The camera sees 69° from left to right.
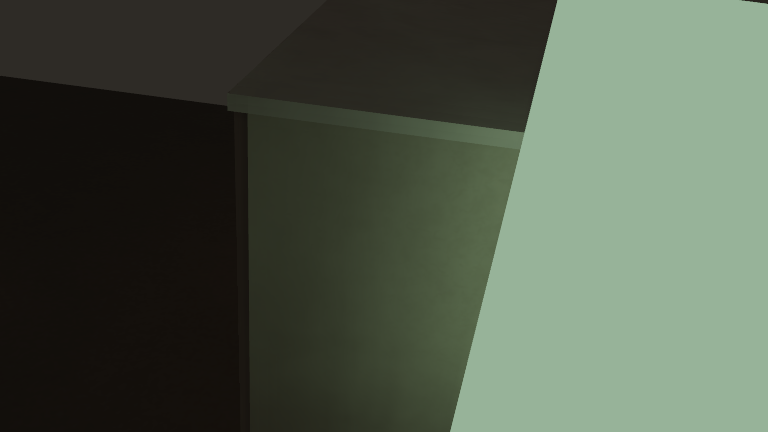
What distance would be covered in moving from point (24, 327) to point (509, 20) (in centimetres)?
415.7

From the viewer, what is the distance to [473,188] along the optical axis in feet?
5.34

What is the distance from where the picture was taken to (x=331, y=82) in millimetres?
1736

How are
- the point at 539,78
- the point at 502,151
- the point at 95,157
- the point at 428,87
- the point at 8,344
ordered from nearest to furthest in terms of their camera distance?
the point at 539,78
the point at 502,151
the point at 428,87
the point at 8,344
the point at 95,157

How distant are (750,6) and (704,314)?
0.64m

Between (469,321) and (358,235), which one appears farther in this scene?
(469,321)

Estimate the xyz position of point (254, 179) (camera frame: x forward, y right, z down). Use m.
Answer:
(1.667, -0.383, -0.108)

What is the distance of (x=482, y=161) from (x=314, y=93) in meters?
0.52

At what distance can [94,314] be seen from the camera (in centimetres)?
456.0

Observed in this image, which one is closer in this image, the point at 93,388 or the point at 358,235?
the point at 358,235

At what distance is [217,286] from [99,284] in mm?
989

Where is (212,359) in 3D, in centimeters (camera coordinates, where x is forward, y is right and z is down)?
(428.0, -130.1, 108.8)

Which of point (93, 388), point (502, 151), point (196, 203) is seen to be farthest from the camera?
point (196, 203)

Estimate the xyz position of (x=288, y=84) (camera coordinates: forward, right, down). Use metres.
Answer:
(1.671, -0.283, -0.389)

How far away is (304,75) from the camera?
1.77m

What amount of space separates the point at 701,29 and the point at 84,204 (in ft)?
20.55

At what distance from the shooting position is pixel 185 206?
20.287ft

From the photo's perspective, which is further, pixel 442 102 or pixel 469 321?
pixel 469 321

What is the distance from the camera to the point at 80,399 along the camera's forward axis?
12.569ft

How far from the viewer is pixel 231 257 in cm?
545.2

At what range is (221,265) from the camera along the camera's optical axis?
5.32 metres

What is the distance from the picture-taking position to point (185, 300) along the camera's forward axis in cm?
483.2

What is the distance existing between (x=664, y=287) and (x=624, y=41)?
541 mm
